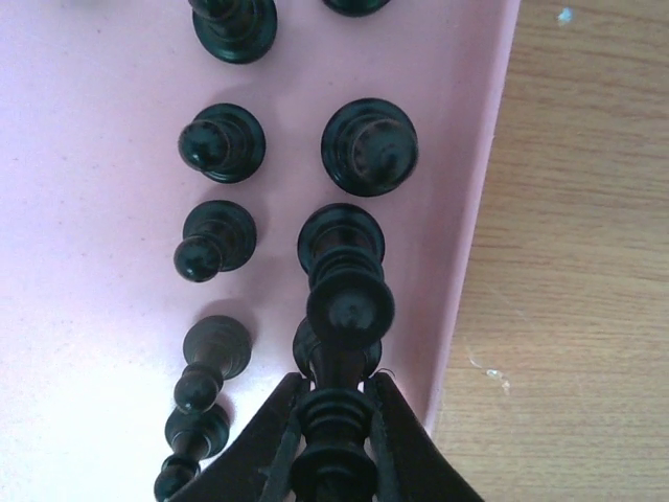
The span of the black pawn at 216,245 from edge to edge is 1.5 centimetres.
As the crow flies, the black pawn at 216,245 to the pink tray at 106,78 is 4.3 centimetres.
